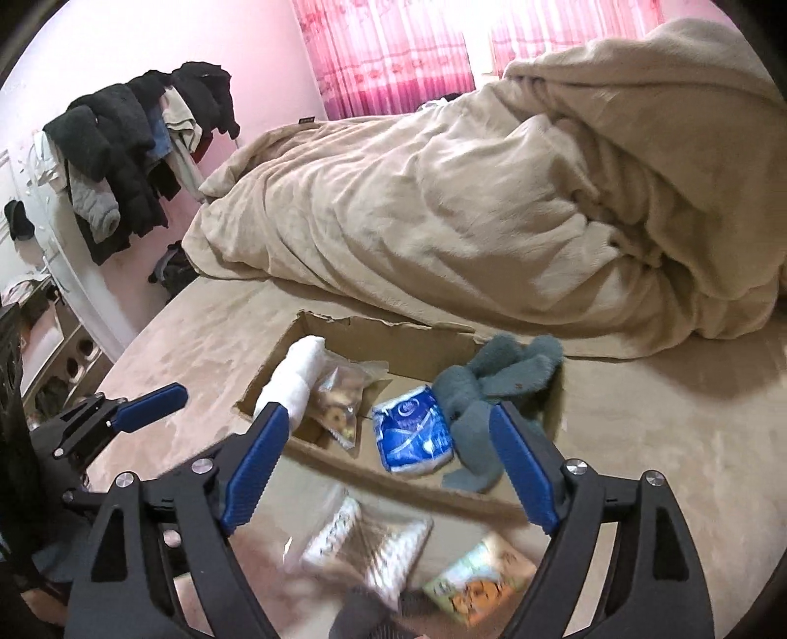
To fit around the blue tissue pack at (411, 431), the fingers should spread 2.3 inches.
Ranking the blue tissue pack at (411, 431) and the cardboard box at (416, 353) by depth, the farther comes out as the cardboard box.
